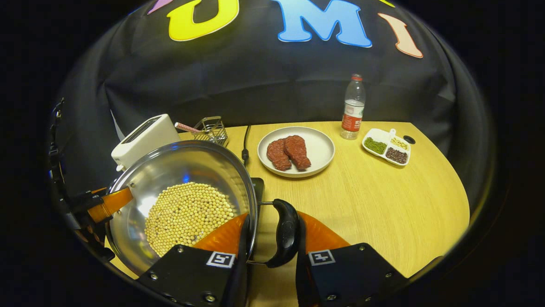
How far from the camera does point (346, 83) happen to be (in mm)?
439

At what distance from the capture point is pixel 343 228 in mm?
222

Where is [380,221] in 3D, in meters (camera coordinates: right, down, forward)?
(0.215, 0.151, 0.211)

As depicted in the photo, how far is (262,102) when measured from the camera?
51.9 cm

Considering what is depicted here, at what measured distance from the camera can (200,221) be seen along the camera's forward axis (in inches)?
6.72

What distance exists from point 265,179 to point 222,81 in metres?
0.415

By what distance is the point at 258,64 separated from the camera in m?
0.422

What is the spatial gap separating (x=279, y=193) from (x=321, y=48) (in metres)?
0.519

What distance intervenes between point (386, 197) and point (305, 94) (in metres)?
0.446

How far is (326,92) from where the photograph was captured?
0.476 meters

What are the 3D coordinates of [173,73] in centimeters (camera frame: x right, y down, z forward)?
(-39.2, -36.5, 41.9)

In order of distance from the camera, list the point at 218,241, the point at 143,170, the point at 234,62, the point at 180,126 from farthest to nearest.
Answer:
the point at 234,62 > the point at 180,126 > the point at 143,170 > the point at 218,241

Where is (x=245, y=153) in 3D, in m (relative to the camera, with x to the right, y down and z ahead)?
(-0.071, 0.000, 0.395)

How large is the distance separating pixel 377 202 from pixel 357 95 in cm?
31.9

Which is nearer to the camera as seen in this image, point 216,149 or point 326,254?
point 326,254

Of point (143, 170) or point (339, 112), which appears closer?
point (143, 170)

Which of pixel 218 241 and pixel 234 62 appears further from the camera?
pixel 234 62

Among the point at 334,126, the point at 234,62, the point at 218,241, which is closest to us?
the point at 218,241

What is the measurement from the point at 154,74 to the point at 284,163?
66.2 cm

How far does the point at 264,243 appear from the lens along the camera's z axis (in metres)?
0.219

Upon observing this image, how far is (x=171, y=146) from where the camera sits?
221 mm

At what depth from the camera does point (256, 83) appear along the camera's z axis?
471 millimetres
